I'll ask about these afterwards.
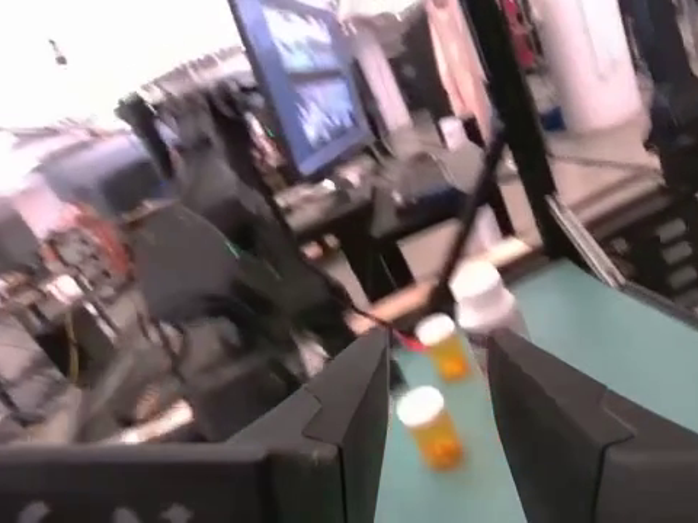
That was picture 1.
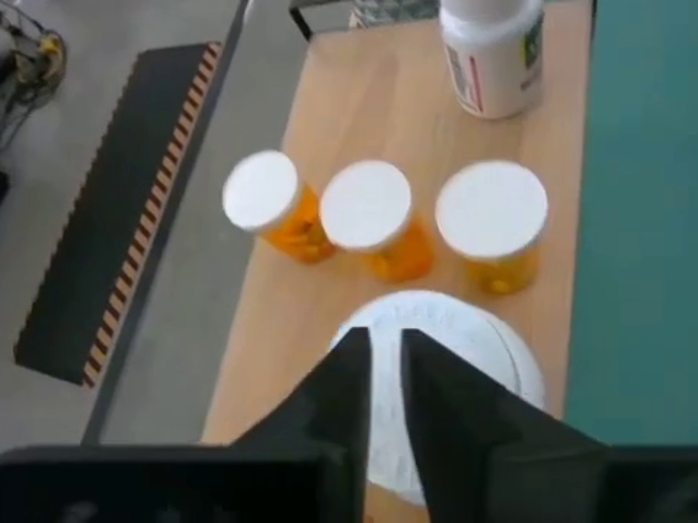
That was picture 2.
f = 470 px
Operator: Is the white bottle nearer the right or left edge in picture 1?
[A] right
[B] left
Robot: A
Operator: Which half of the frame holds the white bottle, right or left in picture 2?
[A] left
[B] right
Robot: B
